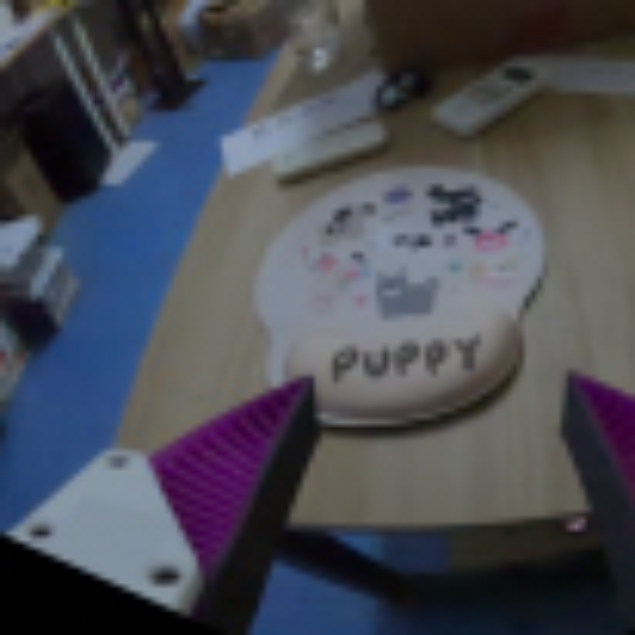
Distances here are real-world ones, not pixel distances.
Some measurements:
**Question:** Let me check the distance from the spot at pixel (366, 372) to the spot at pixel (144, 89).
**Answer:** I'd say 2.865 meters.

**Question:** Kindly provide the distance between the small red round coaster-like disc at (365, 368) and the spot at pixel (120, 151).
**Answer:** There isn't a small red round coaster-like disc in this view.

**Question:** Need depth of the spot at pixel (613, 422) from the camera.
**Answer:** Somewhere near 0.122 meters.

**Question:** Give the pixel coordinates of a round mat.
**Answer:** (403, 280)

